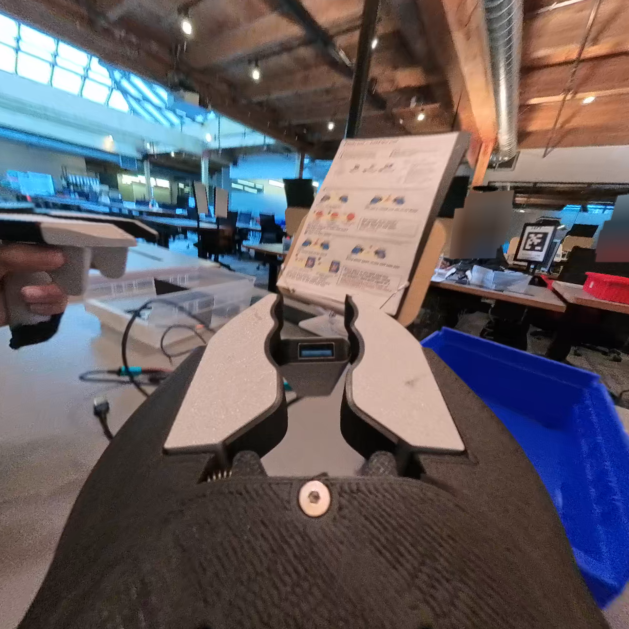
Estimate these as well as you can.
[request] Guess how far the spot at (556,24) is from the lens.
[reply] Somewhere near 2.859 meters.
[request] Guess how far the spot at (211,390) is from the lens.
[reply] Somewhere near 0.076 meters.
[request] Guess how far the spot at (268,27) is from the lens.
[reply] Somewhere near 3.523 meters.
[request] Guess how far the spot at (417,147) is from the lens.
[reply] Somewhere near 0.600 meters.
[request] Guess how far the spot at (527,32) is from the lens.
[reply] Somewhere near 3.004 meters.
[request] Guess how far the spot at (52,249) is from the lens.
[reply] Somewhere near 0.201 meters.
